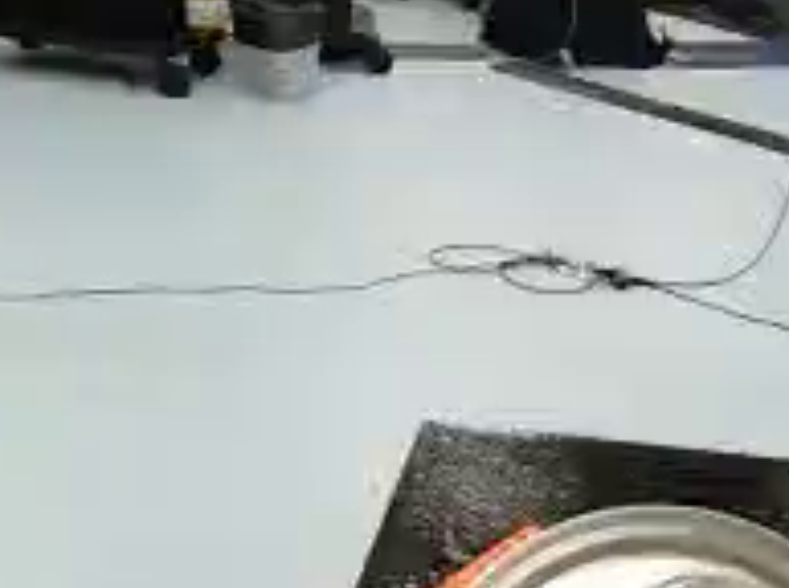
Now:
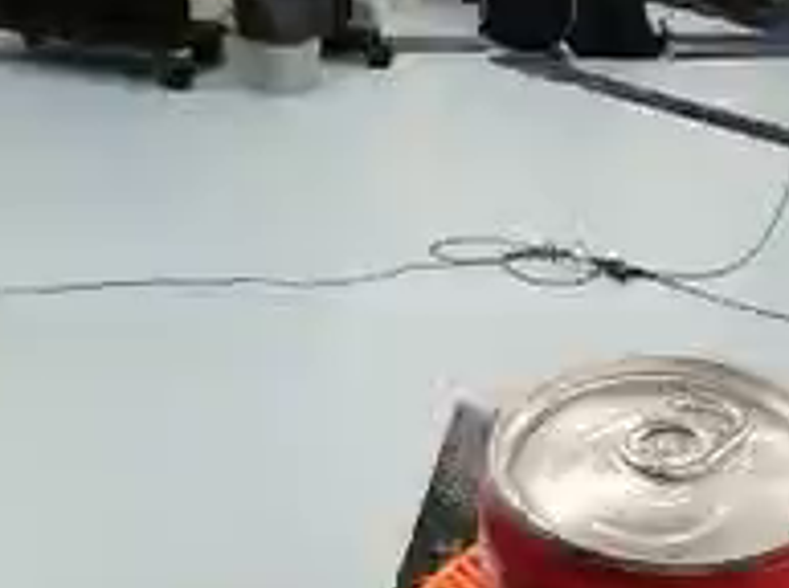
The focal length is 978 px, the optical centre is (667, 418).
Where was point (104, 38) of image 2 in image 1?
[100, 45]
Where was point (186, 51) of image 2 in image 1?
[183, 57]
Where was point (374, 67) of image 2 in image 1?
[373, 74]
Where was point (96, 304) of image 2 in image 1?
[84, 312]
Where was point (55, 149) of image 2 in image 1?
[48, 155]
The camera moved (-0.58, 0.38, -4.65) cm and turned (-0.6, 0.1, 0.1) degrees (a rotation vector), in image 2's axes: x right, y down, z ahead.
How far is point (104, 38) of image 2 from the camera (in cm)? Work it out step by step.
Same point in image 1: (100, 45)
Lens distortion: small
Corrected for the turn = (100, 45) rotated by (0.6, -0.1, -0.1) degrees = (95, 34)
Disparity in x = 95 - 104 = -9 px, too small to triangulate
Depth by eye ≈ 366.9 cm
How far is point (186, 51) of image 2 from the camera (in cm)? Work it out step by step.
Same point in image 1: (183, 57)
Lens distortion: small
Corrected for the turn = (183, 57) rotated by (0.6, -0.1, -0.1) degrees = (178, 46)
Disparity in x = 178 - 186 = -8 px, too small to triangulate
Depth by eye ≈ 376.4 cm
